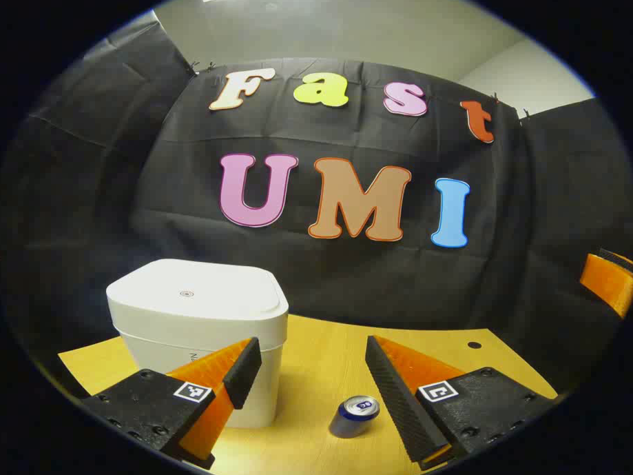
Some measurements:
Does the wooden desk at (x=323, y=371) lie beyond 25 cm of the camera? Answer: Yes
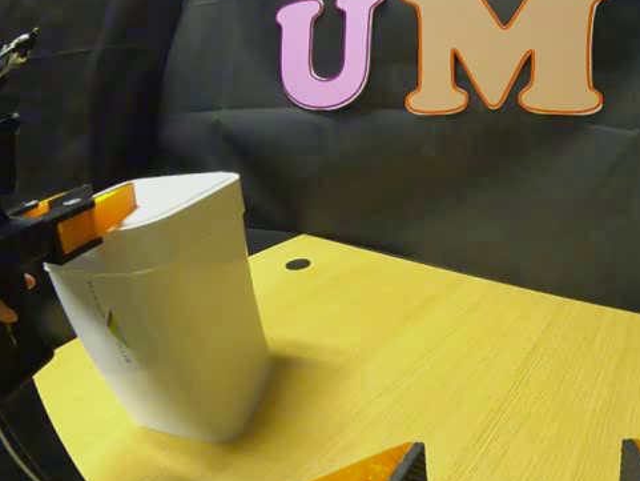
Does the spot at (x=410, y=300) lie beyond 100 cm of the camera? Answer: No
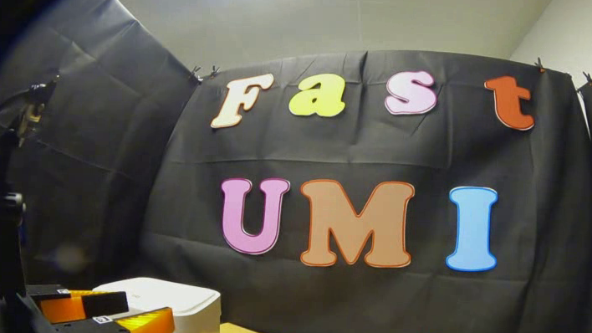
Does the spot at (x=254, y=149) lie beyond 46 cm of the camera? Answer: Yes
